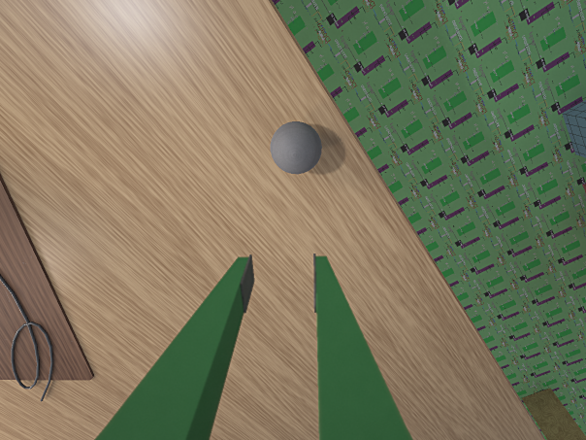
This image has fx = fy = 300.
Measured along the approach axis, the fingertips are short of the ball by 14.5 centimetres.
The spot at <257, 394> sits 40.5 centimetres from the gripper's fingertips.
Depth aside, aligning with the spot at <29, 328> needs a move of 33.1 centimetres left and 22.5 centimetres down.
